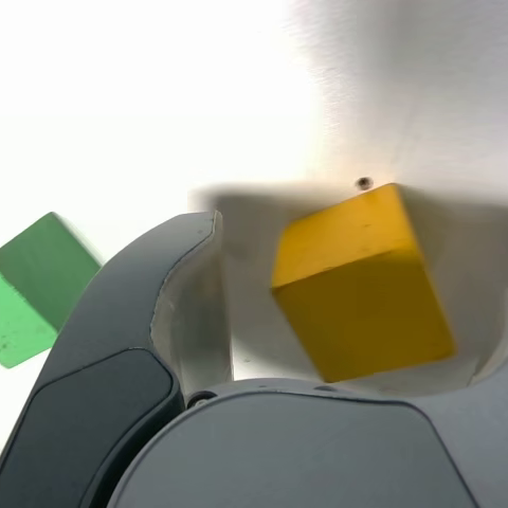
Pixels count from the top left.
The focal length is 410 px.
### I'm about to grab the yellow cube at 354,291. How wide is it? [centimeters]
3.9cm

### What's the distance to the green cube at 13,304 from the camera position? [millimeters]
149mm

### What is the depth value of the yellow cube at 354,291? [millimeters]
111mm

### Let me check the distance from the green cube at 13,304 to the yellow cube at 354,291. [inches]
4.6in

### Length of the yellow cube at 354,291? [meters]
0.055m

